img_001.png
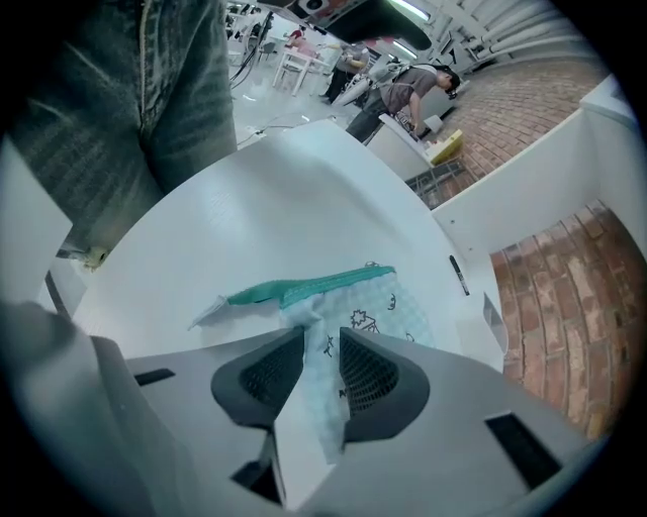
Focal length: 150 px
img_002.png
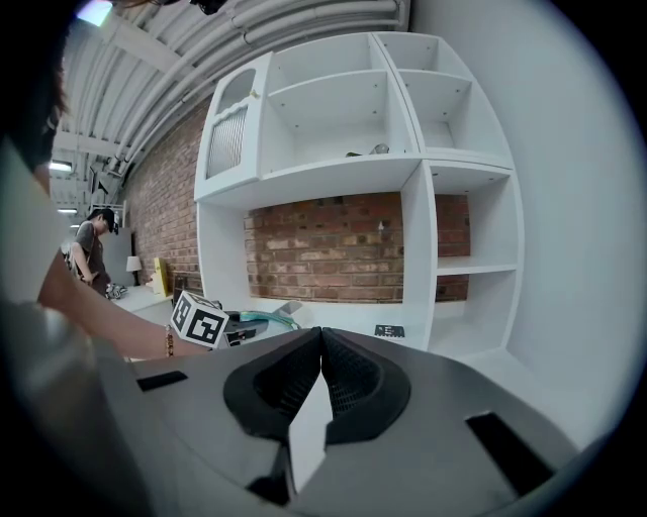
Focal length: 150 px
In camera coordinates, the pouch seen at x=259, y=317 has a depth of 32.3 centimetres.
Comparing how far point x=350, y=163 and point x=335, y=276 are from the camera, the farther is point x=335, y=276.
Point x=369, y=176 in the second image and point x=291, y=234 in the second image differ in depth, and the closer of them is point x=369, y=176 in the second image.
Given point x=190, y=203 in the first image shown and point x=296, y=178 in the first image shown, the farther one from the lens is point x=296, y=178 in the first image shown.
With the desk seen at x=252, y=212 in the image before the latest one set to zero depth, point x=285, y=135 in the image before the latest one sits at 7.3 centimetres.
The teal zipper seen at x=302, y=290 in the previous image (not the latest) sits 12.8 centimetres from the camera.
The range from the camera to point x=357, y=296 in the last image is 65.4 centimetres.
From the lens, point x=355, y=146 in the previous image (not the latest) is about 31.8 centimetres away.
